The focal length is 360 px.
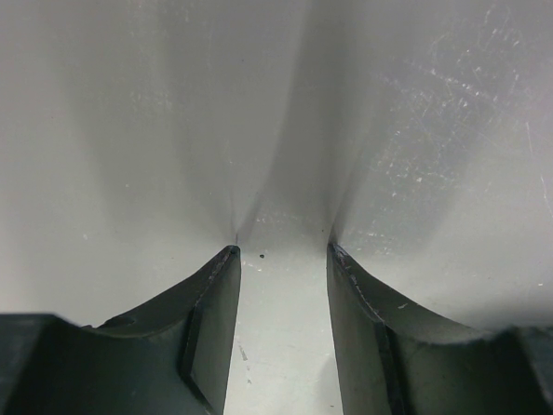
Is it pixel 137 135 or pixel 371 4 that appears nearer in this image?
pixel 371 4

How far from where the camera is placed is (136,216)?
15.0 centimetres

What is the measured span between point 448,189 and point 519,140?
0.083 feet

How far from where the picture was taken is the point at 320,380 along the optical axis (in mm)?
220

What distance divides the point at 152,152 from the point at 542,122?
0.12 metres

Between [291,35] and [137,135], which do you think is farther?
[137,135]

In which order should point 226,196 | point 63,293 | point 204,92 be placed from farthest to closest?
point 63,293 → point 226,196 → point 204,92

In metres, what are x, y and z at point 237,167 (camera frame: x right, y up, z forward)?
(-0.014, 0.014, 0.129)

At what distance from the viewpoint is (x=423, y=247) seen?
143 mm

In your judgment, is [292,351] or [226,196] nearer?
[226,196]

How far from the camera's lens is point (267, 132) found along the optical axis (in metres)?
0.12

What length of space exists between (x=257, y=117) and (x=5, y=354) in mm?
95

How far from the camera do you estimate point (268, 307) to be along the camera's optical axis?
17.9 cm

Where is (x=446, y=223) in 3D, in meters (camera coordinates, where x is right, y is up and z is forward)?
(0.063, -0.006, 0.135)

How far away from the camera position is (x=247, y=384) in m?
0.23

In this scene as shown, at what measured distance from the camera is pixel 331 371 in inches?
8.36

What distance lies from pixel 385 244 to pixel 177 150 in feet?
0.29

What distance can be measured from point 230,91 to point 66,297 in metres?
0.15

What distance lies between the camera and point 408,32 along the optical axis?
95 millimetres

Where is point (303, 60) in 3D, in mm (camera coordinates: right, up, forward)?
(8, 42, 103)

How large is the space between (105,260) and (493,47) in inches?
6.72

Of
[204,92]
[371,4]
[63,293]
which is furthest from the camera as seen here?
[63,293]

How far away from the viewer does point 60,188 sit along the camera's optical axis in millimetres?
144
